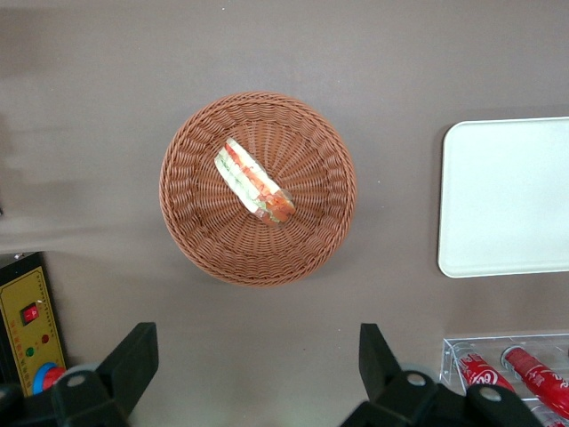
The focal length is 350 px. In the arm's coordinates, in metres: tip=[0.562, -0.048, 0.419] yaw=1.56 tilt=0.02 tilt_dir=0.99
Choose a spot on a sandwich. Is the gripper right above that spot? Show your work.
Sandwich: at (253, 181)
Where the gripper would land: (272, 215)
Error right in the picture ~ -0.025 m
Error up in the picture ~ 0.048 m
Picture right, in the arm's axes = (cos(yaw), sin(yaw)) = (cos(1.56), sin(1.56)) = (0.011, 1.000)
Picture up, in the arm's axes = (-sin(yaw), cos(yaw)) = (-1.000, 0.011)
Move = error right * picture right + error up * picture up = -0.025 * (0.011, 1.000) + 0.048 * (-1.000, 0.011) = (-0.048, -0.024) m
Target = tip + move = (0.562, -0.048) + (-0.048, -0.024) = (0.514, -0.072) m
Length of the move = sqrt((-0.048)**2 + (-0.024)**2) = 0.054 m
Lined up (within 0.02 m)? 0.054 >= 0.02, so no
